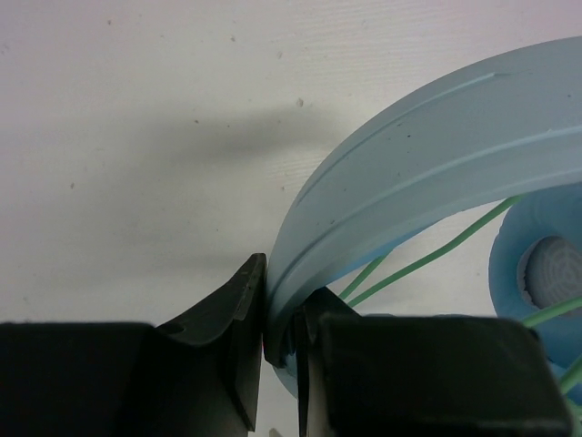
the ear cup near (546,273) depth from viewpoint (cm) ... 16.5
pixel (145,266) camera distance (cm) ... 34.3
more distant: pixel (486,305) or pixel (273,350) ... pixel (486,305)
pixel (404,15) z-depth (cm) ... 32.9
